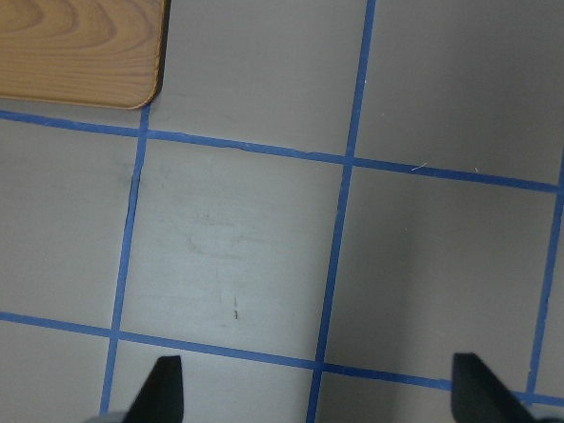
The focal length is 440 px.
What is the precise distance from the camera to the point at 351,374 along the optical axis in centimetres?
51.1

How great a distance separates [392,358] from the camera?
1.670 ft

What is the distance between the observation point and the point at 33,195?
20.53 inches

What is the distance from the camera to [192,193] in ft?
1.69

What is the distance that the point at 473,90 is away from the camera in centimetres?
49.9

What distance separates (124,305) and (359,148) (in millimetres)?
330

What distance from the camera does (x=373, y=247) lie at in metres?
0.51

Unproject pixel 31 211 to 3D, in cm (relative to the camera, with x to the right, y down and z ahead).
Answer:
(-29.7, -0.1, 52.2)

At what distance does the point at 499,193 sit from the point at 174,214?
0.37 m

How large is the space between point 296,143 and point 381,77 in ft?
0.40

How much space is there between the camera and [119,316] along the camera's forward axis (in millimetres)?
521

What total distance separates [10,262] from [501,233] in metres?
0.57

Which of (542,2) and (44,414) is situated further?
(44,414)

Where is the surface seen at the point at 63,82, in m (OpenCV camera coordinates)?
(-0.257, -0.152, 0.515)

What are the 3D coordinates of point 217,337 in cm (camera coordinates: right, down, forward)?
(-7.5, 14.7, 51.6)

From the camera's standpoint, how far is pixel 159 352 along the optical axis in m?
0.52

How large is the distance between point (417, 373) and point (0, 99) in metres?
0.59

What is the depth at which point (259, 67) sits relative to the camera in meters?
0.51

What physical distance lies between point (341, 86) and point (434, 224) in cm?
19.1
